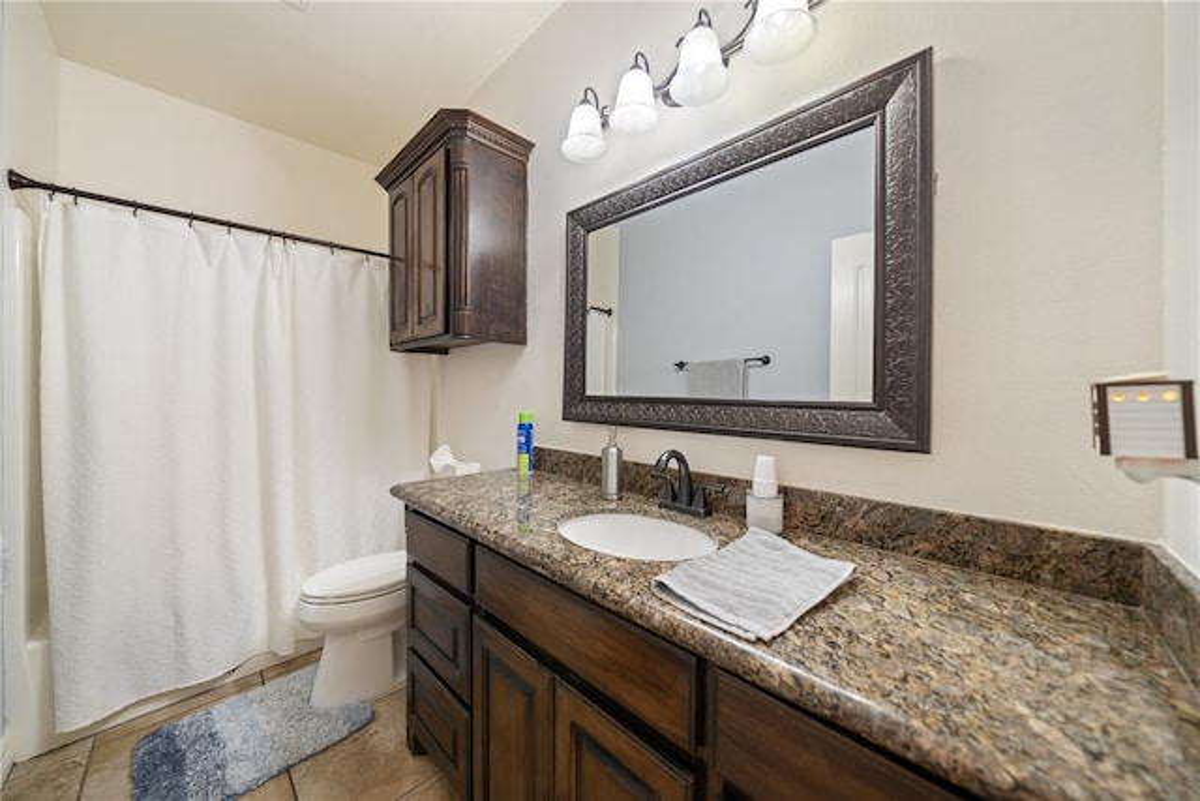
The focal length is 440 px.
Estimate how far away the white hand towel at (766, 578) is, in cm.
64.6
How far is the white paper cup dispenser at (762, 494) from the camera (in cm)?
93.7
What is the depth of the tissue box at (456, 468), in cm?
177.8
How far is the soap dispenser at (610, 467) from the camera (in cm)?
123.4
